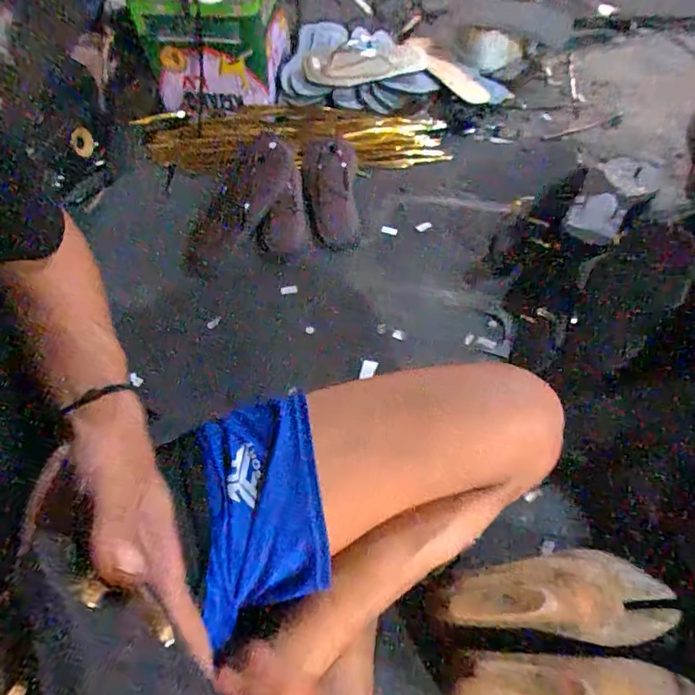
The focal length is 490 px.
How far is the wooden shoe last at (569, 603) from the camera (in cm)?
47.7
